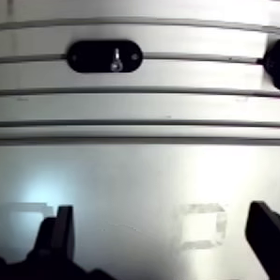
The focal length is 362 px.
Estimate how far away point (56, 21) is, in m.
0.47
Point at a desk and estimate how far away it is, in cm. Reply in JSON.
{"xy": [172, 178], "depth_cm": 56.4}
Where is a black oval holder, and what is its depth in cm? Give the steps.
Location: (87, 57)
Endpoints: (65, 56), (143, 56)
Apparent span = 143 - 65 = 78 px
True span ≈ 10.7 cm
Distance = focal length × true span / apparent span = 362 × 10.7 / 78 = 49.7 cm
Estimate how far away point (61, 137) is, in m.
0.55
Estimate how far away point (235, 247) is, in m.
0.63
